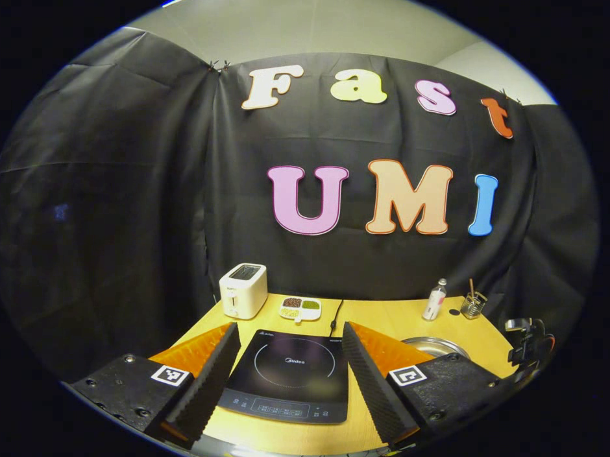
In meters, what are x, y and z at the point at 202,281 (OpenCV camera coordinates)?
(-0.458, 0.267, 0.818)

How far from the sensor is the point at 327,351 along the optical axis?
42.1 centimetres

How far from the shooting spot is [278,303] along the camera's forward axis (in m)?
0.728

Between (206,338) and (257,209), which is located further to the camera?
(257,209)

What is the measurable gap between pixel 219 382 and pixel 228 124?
3.097 ft

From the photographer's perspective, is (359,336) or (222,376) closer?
(222,376)

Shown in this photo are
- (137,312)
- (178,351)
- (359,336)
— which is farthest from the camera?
(137,312)

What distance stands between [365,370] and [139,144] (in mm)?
761

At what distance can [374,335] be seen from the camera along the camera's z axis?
117 mm

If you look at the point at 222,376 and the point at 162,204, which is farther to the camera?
the point at 162,204

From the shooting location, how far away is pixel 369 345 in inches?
4.11

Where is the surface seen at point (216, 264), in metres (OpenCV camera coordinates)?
(-0.387, 0.177, 0.836)

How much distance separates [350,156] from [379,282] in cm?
54.6

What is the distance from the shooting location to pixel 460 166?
609 millimetres

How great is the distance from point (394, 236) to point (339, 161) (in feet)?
1.184

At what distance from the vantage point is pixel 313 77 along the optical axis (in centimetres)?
65.8

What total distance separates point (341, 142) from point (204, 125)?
0.603 meters

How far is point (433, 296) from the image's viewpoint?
569 millimetres

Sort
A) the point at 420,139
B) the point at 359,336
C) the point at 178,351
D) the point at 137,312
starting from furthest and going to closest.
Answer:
1. the point at 420,139
2. the point at 137,312
3. the point at 359,336
4. the point at 178,351

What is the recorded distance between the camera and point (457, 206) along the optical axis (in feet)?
2.098

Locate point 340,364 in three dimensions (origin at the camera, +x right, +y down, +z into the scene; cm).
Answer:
(8.7, 35.2, 37.4)

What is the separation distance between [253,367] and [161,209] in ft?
2.070

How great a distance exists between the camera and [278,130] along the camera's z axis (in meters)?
0.710
